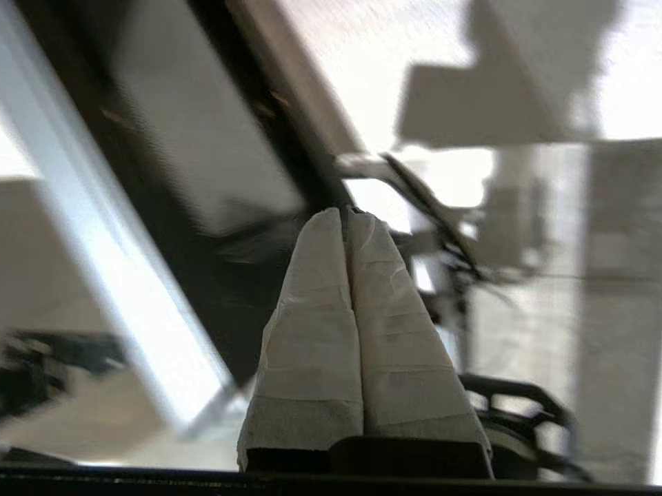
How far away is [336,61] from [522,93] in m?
0.154

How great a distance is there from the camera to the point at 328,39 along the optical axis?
1.272ft

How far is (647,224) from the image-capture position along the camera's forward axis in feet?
1.174

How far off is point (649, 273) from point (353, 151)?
0.850ft

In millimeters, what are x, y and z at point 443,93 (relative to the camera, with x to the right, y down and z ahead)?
(91, -126, 369)

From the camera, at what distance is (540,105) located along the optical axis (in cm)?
35.0

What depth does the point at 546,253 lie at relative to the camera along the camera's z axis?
1.273 feet

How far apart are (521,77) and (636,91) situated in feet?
0.251

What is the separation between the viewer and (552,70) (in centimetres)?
34.1

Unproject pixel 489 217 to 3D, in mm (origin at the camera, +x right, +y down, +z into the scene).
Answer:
(135, -26, 392)

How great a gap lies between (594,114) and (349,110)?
18.9 cm

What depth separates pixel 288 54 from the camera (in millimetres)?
401

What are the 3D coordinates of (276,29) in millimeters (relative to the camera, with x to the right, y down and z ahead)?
(-49, -197, 399)

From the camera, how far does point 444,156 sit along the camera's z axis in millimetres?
384

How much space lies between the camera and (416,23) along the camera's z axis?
361mm

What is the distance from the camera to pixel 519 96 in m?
0.352

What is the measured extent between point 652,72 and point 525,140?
8.8 centimetres

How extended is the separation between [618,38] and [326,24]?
220 mm
